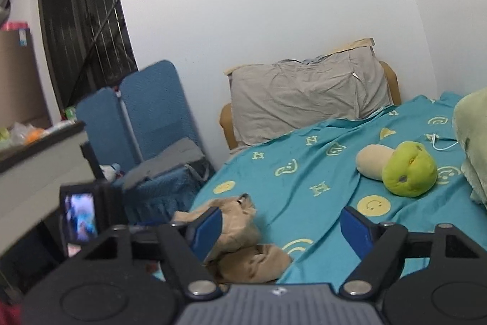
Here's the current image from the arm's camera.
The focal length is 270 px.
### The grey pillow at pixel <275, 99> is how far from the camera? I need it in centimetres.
108.8 cm

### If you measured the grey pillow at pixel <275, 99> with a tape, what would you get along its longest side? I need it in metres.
0.688 m

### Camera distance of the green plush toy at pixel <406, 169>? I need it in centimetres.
48.8 cm

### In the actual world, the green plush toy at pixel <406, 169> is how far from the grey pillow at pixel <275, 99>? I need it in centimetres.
70.2 cm

